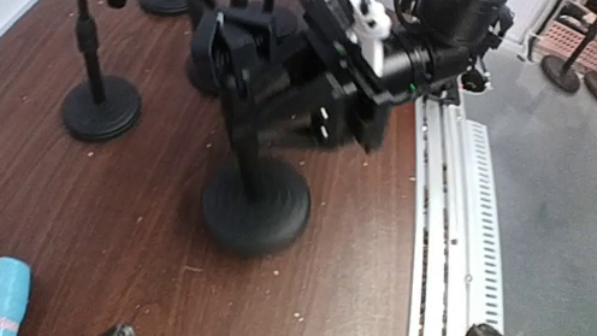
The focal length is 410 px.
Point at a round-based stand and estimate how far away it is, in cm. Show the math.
Pixel: (254, 227)
Endpoints: (204, 207), (309, 207)
Size in pixels = 309 - 204 = 105 px
Actual size ~ 10.3 cm
Depth = focal length * actual size / size in pixels = 410 * 10.3 / 105 = 40.2 cm
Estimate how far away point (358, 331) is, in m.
0.393
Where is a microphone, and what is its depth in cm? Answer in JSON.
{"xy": [7, 292], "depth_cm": 30.4}
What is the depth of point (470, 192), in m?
0.536
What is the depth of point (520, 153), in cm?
60.6
